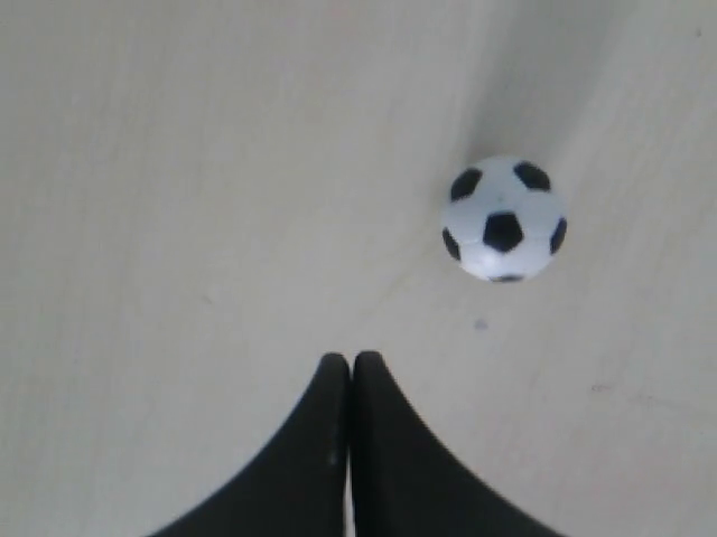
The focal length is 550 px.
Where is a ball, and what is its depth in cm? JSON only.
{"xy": [502, 218], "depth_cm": 14.0}
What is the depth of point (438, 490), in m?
0.069
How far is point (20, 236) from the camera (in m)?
0.171
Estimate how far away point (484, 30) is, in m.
0.160
